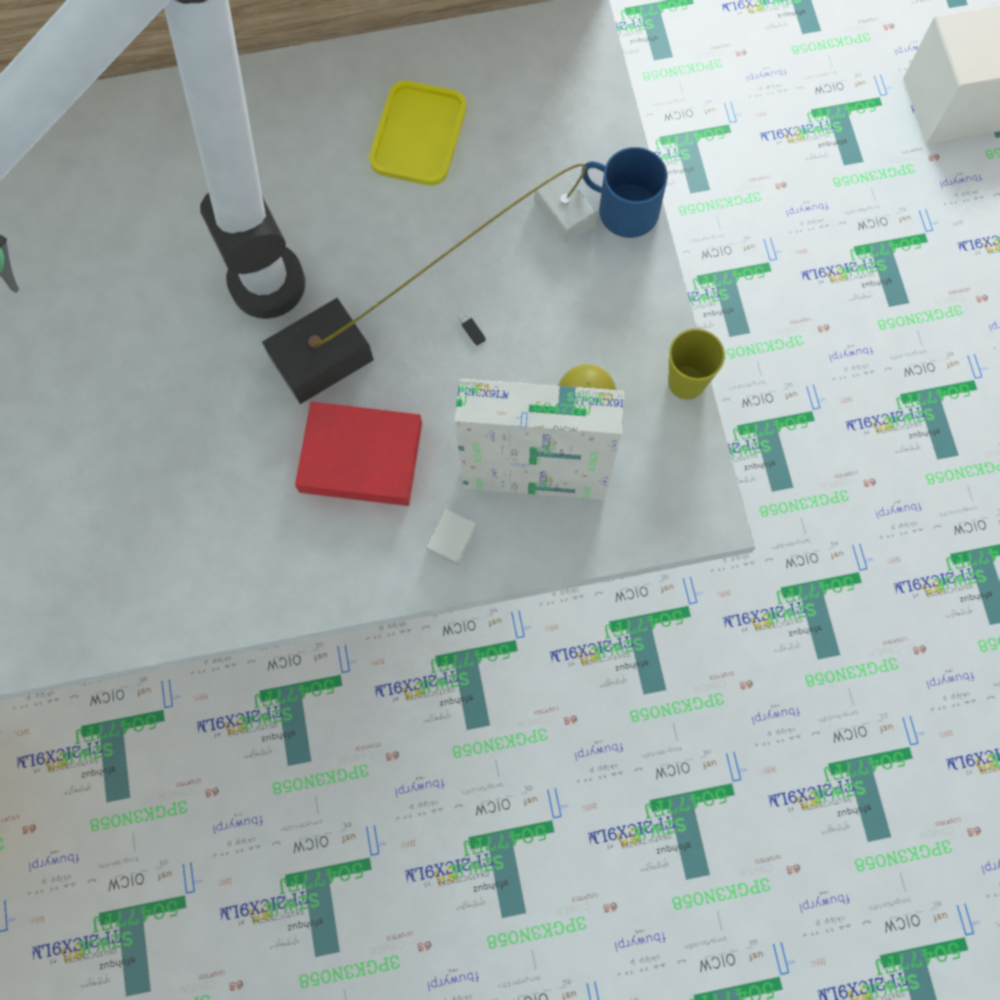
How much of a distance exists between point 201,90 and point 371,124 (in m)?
0.582

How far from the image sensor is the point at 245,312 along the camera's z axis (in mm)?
1731

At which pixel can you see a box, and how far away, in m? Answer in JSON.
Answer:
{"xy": [451, 537], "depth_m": 1.616}

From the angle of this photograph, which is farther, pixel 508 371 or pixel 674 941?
pixel 674 941

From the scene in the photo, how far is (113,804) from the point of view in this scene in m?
2.410

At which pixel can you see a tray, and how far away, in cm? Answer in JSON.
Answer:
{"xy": [418, 133], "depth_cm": 181.8}

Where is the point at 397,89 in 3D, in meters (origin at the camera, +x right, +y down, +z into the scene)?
(-0.159, -0.635, 1.833)

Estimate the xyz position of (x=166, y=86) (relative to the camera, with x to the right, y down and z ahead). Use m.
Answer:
(-0.521, -0.646, 1.851)

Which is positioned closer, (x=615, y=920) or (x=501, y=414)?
(x=501, y=414)

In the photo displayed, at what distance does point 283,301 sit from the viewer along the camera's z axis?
5.601 ft

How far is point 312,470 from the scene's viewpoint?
163.1 cm

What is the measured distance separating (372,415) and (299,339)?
0.491 ft

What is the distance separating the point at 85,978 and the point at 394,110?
173.8 centimetres

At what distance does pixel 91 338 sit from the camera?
1732 millimetres

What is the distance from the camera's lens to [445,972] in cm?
231.3

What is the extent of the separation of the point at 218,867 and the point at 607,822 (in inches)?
30.92

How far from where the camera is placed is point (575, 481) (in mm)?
1582

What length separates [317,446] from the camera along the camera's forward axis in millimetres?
1640

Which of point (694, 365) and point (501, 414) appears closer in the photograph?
point (501, 414)
